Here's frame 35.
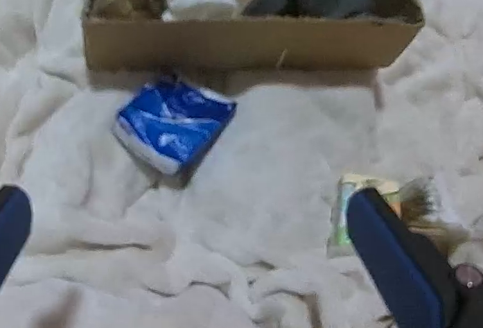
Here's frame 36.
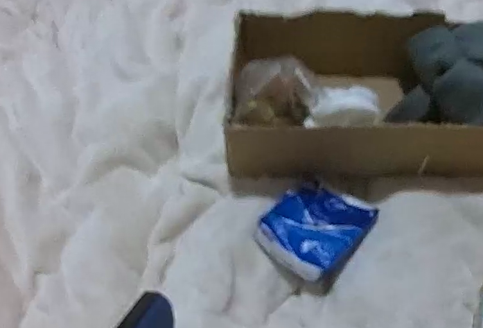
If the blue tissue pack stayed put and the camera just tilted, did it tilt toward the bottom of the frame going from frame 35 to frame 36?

no

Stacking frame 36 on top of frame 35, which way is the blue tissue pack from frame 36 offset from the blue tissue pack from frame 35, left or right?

right

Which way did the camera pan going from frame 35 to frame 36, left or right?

left

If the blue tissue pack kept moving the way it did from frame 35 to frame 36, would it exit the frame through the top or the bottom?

the bottom

